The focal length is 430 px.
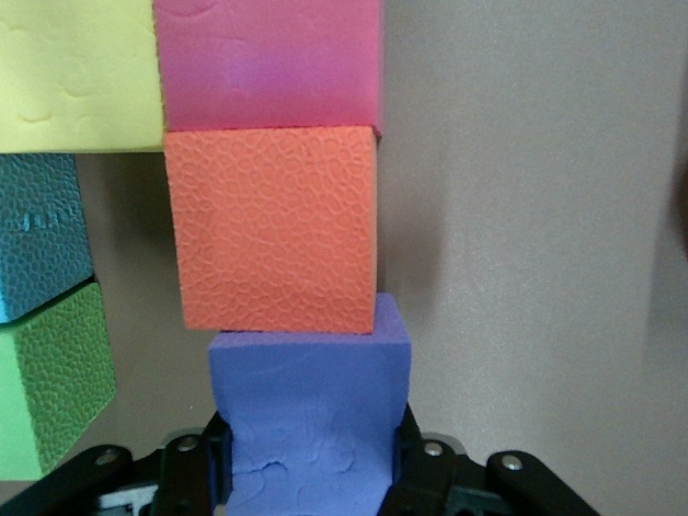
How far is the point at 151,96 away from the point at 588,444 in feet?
0.73

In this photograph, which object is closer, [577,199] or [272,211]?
[272,211]

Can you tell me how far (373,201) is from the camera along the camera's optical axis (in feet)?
0.39

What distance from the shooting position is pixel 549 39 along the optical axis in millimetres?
156

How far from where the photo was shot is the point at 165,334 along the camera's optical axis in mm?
202

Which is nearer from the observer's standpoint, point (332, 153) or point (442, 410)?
point (332, 153)

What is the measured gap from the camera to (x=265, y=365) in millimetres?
123

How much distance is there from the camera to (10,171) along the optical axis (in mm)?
146

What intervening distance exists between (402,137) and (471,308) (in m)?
0.08

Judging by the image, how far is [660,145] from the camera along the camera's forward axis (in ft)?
0.52

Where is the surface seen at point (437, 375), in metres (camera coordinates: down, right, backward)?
(0.053, 0.042, -0.191)

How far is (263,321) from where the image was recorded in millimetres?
126

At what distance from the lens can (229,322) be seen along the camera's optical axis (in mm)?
127

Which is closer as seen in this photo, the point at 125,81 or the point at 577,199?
the point at 125,81

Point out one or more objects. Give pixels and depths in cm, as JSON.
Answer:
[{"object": "orange block", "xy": [274, 231], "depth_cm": 12.0}, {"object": "pink block", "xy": [264, 61], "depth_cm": 11.3}, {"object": "purple block", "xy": [310, 406], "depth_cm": 12.5}]

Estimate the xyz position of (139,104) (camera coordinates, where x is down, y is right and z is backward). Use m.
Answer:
(-0.043, -0.058, -0.120)

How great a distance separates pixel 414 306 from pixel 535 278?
2.02 inches

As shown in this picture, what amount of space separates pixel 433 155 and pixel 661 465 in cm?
17.4
